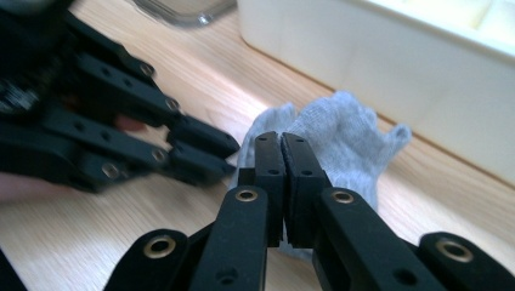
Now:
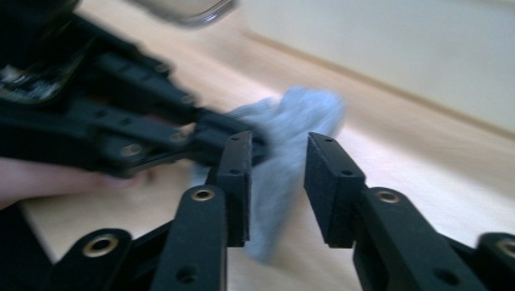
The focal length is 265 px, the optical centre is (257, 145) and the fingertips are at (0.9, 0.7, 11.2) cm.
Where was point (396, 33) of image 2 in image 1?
[398, 67]
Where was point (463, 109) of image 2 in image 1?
[448, 144]
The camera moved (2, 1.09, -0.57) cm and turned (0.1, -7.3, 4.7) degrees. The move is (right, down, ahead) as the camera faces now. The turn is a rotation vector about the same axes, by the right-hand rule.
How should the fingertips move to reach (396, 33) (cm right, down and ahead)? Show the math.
Match in image 1: (398, 67)
Lens distortion: small
Corrected for the turn = (398, 67) rotated by (-0.1, 7.3, -4.7) degrees = (437, 48)
Disparity in x = 437 − 396 = 41 px
Pixels from centre = 437 − 257 = 180 px
Depth = (focal length × move right − pixels from centre × move ahead) ÷ disparity = (265 × 2 − 180 × (-0.57)) ÷ 41 = (530 − (-102.6)) ÷ 41 = 632.6 ÷ 41 = 15.4 cm
Right of the camera ≈ 8.2 cm
Down from the camera ≈ -6.6 cm
From the fingertips = (right, down, depth) − fingertips = (8.2, -6.6, 15.4) − (0.9, 0.7, 11.2) = (7.3, -7.3, 4.2) cm
Between the fingers? no
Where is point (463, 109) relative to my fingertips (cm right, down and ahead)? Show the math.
Match in image 1: (448, 144)
Lens distortion: small
Corrected for the turn = (448, 144) rotated by (-0.1, 7.3, -4.7) degrees = (504, 126)
Disparity in x = 504 − 463 = 41 px
Pixels from centre = 504 − 257 = 247 px
Depth = (focal length × move right − pixels from centre × move ahead) ÷ disparity = (265 × 2 − 247 × (-0.57)) ÷ 41 = (530 − (-140.79)) ÷ 41 = 670.79 ÷ 41 = 16.4 cm
Right of the camera ≈ 12.9 cm
Down from the camera ≈ -2.2 cm
From the fingertips = (right, down, depth) − fingertips = (12.9, -2.2, 16.4) − (0.9, 0.7, 11.2) = (12.0, -2.9, 5.2) cm
Between the fingers? no
